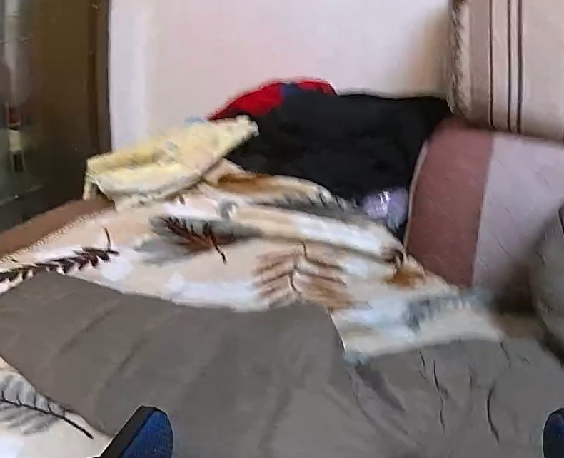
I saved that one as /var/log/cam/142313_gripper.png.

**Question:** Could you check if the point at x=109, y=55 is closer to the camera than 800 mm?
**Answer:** nope

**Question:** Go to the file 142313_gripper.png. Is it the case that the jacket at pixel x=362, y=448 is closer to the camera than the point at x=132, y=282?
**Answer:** yep

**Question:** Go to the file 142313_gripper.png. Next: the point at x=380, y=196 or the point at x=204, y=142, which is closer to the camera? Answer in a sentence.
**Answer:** The point at x=380, y=196 is closest.

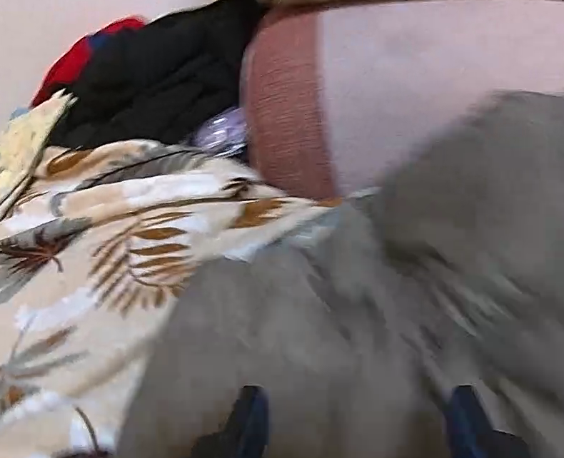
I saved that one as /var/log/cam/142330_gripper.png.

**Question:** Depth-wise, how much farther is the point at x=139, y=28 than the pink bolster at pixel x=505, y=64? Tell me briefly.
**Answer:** Roughly 270 mm farther from the camera.

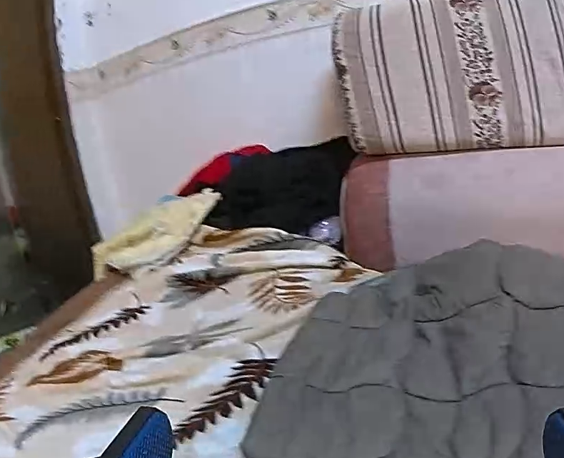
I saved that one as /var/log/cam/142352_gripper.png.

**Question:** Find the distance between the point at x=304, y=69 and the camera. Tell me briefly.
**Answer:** 1051 mm from the camera.

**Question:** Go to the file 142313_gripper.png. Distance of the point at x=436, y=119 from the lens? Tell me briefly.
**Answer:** Somewhere near 660 mm.

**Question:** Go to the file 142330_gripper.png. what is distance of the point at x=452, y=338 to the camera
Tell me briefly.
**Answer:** About 142 mm from the camera.

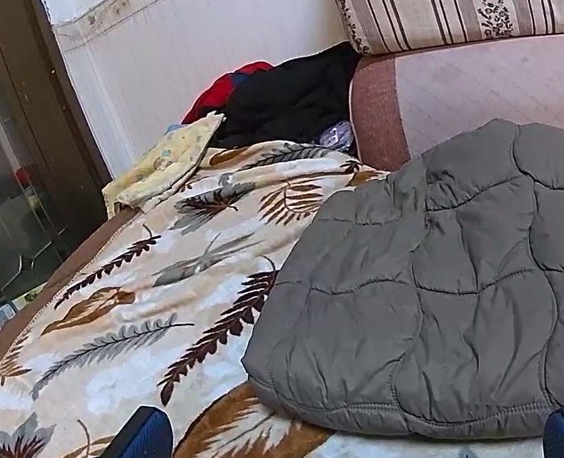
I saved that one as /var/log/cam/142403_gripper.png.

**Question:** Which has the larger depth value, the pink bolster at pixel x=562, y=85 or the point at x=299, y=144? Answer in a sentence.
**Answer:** The more distant is the point at x=299, y=144.

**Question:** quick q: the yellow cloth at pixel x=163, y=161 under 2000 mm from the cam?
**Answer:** yep

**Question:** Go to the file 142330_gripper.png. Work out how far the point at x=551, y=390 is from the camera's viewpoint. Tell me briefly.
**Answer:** Maybe 106 mm.

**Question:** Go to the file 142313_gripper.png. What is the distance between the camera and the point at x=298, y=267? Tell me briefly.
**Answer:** Around 508 mm.

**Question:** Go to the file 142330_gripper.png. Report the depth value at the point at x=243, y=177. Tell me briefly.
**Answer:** Looks like 495 mm.

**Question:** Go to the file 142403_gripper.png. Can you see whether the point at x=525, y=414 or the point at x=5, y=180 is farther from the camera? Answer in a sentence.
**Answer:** The more distant is the point at x=5, y=180.

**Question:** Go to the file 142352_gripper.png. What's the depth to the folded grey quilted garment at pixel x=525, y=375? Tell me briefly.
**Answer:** Close to 289 mm.

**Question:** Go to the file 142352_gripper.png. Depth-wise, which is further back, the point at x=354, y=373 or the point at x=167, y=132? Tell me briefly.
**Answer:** The point at x=167, y=132, I'd say.

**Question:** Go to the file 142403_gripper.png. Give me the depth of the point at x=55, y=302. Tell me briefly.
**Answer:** 697 mm or so.

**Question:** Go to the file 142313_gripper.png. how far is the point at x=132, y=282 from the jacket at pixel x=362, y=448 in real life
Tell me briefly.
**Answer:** approx 363 mm

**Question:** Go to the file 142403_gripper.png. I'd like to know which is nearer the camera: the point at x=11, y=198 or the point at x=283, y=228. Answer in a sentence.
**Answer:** I'd say the point at x=283, y=228.

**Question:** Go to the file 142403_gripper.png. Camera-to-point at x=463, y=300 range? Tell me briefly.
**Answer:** Approximately 277 mm.

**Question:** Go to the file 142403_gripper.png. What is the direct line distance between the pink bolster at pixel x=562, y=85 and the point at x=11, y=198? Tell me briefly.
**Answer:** Estimated: 1293 mm.

